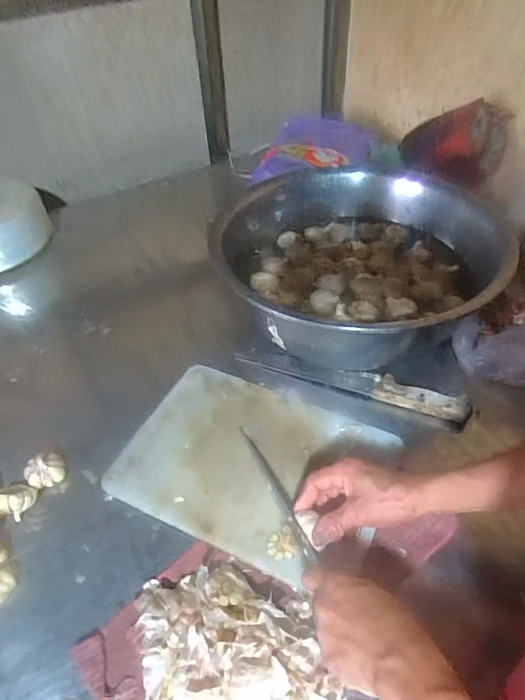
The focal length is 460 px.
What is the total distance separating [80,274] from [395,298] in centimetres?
64.8

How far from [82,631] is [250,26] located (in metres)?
1.457

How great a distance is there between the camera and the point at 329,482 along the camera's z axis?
49.3cm

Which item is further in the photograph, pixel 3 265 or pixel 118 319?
pixel 3 265

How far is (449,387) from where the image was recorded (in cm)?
72.5

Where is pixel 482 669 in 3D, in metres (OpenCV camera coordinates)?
(0.219, 0.319, 0.432)

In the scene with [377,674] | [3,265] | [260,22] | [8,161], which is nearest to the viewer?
[377,674]

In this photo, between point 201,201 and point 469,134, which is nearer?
point 469,134

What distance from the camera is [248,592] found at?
1.570ft

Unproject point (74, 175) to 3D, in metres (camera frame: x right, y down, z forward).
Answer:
(-0.475, -0.437, 1.201)

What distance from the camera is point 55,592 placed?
1.655ft

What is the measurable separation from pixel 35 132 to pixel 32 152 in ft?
0.164

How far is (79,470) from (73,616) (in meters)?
0.191

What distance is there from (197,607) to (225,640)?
0.148 feet

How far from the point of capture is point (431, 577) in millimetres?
496

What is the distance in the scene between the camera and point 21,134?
1087 millimetres

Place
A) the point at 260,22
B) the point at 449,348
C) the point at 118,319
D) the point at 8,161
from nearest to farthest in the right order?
the point at 449,348
the point at 118,319
the point at 8,161
the point at 260,22

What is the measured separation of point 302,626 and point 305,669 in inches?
1.70

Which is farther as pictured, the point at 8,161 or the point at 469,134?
the point at 8,161

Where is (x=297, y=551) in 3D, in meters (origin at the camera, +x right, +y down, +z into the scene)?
(0.039, 0.227, 0.497)

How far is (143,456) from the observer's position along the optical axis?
61.0 centimetres

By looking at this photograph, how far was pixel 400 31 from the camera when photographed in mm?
1189

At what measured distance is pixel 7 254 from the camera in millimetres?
912
